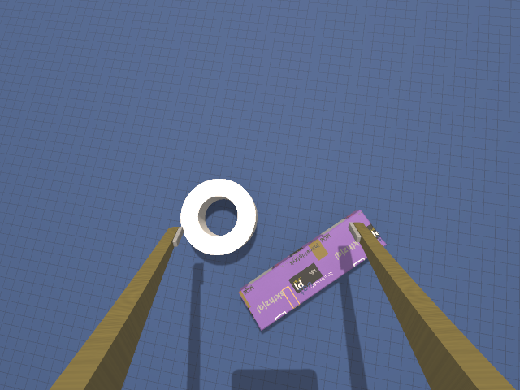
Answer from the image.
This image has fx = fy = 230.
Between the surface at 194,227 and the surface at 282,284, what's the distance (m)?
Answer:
0.081 meters
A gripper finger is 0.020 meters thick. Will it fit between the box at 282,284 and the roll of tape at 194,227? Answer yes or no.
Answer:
yes
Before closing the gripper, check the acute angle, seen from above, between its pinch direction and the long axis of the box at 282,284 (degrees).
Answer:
32 degrees
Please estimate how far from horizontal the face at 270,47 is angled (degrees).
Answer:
0 degrees
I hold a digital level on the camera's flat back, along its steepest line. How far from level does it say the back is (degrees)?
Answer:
9 degrees
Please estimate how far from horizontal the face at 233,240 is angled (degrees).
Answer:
0 degrees
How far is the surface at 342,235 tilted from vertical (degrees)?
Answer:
90 degrees
